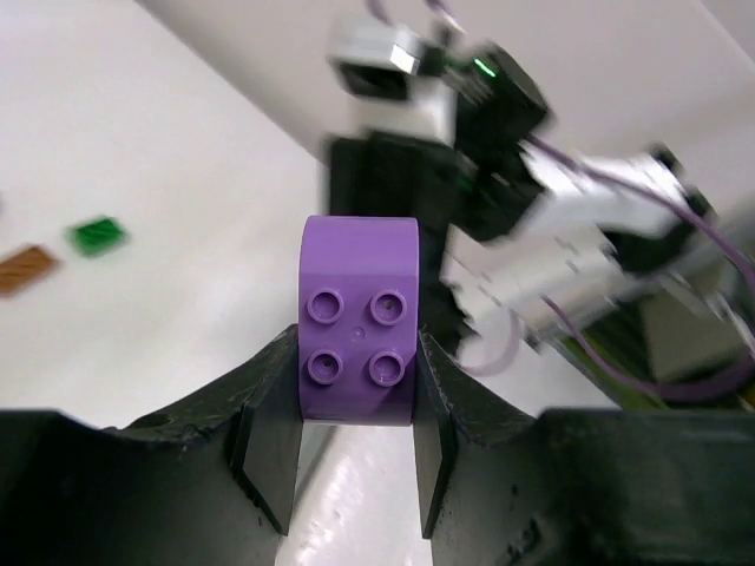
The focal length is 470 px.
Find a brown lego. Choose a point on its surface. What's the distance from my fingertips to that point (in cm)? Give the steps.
Where the fingertips would meet: at (358, 339), depth: about 14.9 cm
Brown lego: at (30, 264), depth: about 46.3 cm
Ahead = object depth - fingertip depth = 46.3 - 14.9 = 31.4 cm
Right of the fingertips: about -34.5 cm
Down from the fingertips: about -3.9 cm
Straight-line distance = sqrt(ahead^2 + right^2 + down^2) = sqrt(31.4^2 + (-34.5)^2 + (-3.9)^2) = 46.8 cm
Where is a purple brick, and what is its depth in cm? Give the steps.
Pixel: (360, 262)
Edges: (356, 423), (360, 218)
Size in the image = sqrt((360 - 356)^2 + (423 - 218)^2) = 205 px
Actual size: about 5.7 cm
Distance from the camera = focal length * actual size / size in the image = 470 * 5.7 / 205 = 13.1 cm
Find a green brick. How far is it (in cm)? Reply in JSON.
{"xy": [103, 235], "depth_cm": 53.3}
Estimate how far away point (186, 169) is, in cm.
66.1
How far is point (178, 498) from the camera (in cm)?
5.6
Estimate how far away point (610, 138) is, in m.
0.705
